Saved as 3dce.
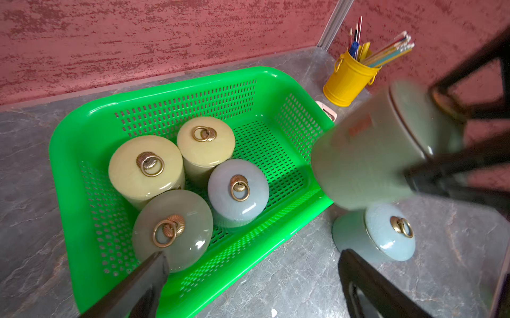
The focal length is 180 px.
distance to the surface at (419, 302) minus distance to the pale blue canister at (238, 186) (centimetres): 8
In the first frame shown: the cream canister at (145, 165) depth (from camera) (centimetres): 21
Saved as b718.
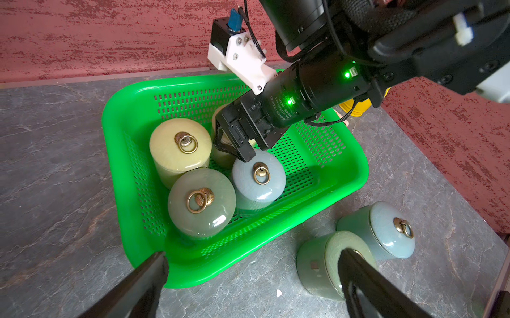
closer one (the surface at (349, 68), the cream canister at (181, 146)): surface at (349, 68)
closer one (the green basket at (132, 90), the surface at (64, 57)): green basket at (132, 90)
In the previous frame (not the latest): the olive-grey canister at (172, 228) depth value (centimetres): 18
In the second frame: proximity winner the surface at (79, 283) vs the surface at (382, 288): surface at (382, 288)
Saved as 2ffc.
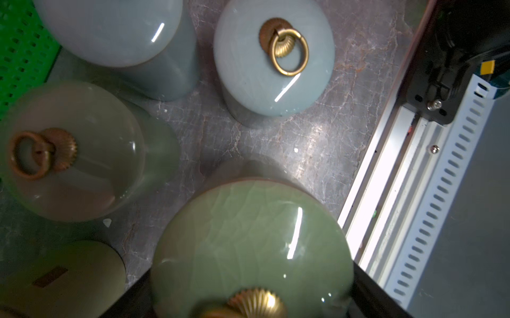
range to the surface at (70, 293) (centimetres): 13
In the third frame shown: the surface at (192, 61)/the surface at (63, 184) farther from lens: surface at (192, 61)
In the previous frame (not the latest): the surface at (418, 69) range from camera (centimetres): 12
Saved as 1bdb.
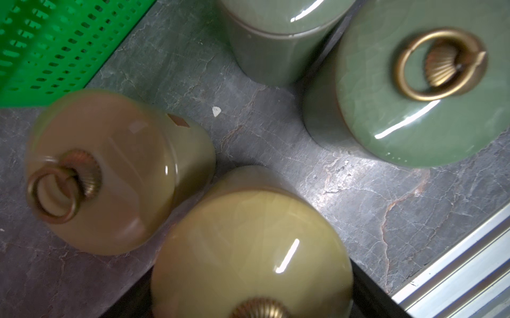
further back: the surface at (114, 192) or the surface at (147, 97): surface at (147, 97)
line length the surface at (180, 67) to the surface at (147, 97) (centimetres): 4
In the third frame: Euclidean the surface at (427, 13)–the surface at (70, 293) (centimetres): 43
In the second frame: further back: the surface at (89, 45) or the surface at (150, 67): surface at (150, 67)
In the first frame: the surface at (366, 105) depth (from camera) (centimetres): 14
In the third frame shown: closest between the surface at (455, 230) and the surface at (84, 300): surface at (84, 300)
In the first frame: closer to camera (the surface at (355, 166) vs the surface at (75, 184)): surface at (355, 166)
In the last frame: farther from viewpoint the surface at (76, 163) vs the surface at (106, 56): surface at (106, 56)
